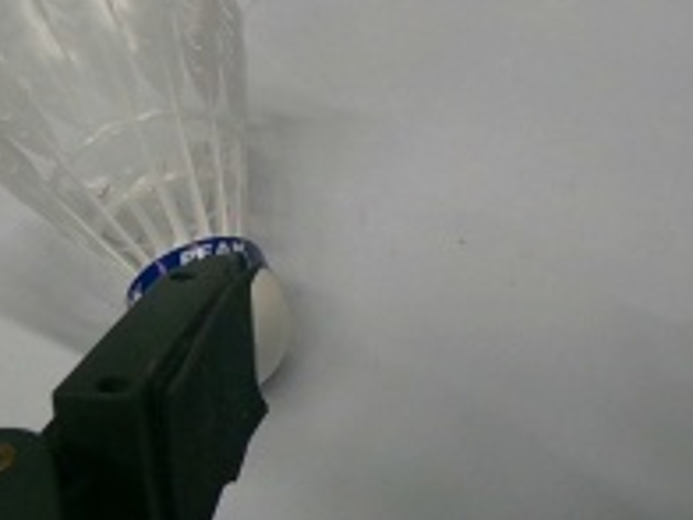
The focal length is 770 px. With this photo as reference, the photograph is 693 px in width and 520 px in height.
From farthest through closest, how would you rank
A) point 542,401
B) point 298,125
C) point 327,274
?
point 298,125, point 327,274, point 542,401

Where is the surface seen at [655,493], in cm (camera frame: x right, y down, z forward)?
(4.9, 3.7, 11.5)

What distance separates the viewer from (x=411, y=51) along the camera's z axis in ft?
0.660

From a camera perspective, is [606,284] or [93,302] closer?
[606,284]

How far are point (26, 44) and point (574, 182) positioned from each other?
0.353 ft

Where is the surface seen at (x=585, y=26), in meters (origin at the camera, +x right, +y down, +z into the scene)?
(0.061, -0.060, 0.193)

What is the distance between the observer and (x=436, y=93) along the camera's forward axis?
0.188 meters

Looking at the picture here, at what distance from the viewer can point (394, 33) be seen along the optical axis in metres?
0.207

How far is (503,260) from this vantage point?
0.496 ft

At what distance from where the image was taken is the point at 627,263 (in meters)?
0.144

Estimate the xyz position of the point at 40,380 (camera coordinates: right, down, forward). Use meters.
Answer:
(-0.060, 0.024, 0.158)

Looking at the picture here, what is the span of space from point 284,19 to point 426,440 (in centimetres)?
13.9

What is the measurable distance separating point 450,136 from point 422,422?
73 mm

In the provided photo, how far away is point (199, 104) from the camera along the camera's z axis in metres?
0.147

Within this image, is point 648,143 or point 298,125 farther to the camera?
point 298,125

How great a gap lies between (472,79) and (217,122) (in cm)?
7.1

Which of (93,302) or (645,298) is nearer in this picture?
(645,298)

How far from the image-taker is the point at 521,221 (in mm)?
157

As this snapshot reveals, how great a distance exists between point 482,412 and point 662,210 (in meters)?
0.058

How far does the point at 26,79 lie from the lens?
142 mm

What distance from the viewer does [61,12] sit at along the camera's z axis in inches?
5.56

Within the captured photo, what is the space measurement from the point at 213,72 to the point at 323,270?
0.044 meters

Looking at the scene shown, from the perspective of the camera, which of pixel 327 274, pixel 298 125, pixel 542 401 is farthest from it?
pixel 298 125
